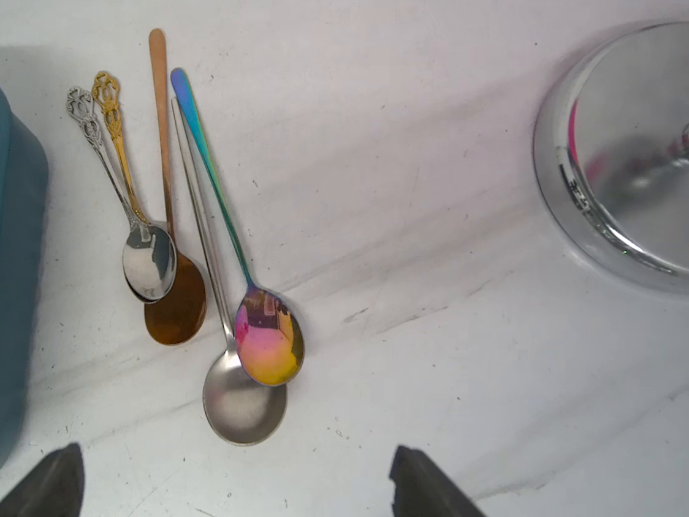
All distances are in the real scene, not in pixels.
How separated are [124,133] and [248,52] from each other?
0.10m

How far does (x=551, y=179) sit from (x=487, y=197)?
1.37 inches

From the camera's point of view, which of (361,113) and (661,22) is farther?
(661,22)

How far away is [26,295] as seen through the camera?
0.701ft

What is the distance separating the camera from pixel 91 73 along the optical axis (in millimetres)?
261

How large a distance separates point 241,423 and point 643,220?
0.795 feet

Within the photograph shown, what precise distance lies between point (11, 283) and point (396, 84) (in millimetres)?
268

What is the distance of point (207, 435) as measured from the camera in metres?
0.24

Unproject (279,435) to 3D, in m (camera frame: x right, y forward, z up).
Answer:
(-0.039, 0.245, -0.097)

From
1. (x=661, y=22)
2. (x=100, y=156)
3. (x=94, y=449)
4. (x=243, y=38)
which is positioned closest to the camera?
(x=94, y=449)

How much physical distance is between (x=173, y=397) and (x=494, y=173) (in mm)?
239

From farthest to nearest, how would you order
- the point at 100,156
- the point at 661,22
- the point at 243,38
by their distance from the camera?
the point at 661,22 > the point at 243,38 > the point at 100,156

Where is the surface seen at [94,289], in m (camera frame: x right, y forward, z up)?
(-0.162, 0.240, -0.020)

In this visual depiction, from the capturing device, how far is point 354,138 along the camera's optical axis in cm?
28.0

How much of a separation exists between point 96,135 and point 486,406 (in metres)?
0.29

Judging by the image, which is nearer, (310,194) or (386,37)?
(310,194)

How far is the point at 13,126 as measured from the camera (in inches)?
7.46

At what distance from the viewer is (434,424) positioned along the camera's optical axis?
260mm

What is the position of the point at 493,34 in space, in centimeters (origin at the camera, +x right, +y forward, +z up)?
(9.5, 30.5, 14.1)

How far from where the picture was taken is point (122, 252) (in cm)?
24.6

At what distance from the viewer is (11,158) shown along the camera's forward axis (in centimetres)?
18.8

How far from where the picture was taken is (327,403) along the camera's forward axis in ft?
0.83
